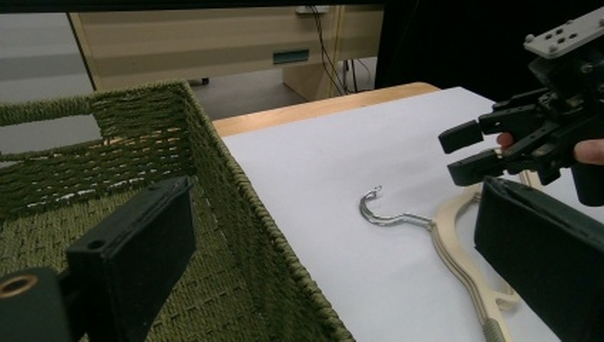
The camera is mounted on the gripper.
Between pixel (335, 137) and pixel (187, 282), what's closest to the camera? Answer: I'd say pixel (187, 282).
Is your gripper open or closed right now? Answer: It is open, with a wide gap between its two black fingers.
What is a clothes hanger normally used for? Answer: It is used for hanging up clothes.
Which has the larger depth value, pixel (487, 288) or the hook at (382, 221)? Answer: The hook at (382, 221) is deeper.
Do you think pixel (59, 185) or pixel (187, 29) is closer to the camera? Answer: It's pixel (59, 185).
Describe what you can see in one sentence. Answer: A green woven basket sits beside a cream hanger with a metal hook on a white surface, while a second black gripper, with a person's fingers visible by it, reaches in from the right.
